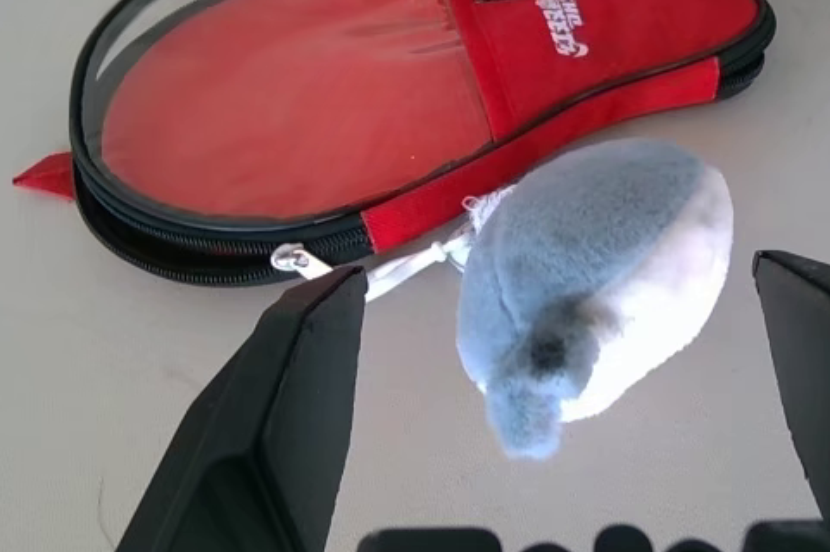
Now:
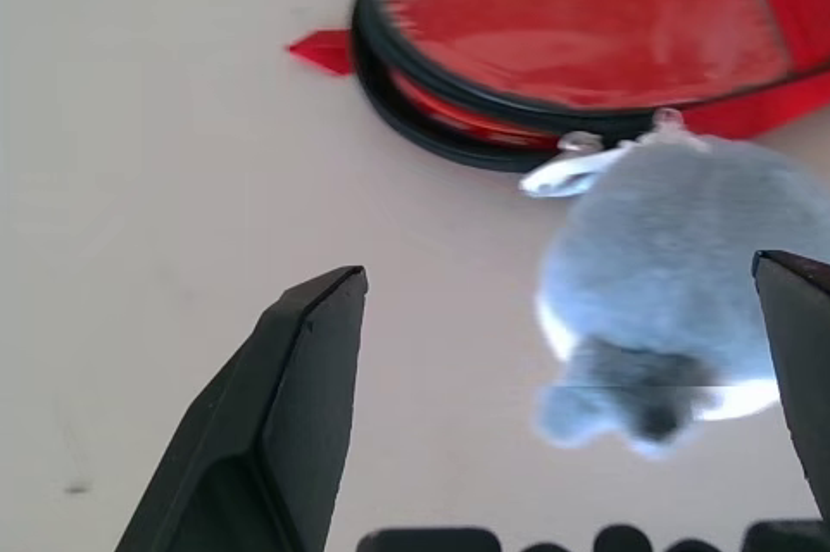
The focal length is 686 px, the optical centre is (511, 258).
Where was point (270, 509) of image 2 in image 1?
on the gripper
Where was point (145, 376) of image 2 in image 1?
hidden
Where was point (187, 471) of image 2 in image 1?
on the gripper
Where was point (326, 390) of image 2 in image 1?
on the gripper
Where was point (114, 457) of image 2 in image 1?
out of view
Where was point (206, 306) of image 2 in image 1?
hidden
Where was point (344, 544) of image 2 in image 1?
out of view
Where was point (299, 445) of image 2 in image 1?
on the gripper
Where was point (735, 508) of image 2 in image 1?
out of view
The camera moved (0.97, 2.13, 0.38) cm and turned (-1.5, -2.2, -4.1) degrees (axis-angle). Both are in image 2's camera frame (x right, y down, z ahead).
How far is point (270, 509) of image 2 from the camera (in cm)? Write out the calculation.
In image 1: it moves with the camera, so can't triangulate
Depth ~ 8.2 cm
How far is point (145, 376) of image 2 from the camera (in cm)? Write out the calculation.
In image 1: hidden, so can't triangulate
Depth ~ 22.5 cm
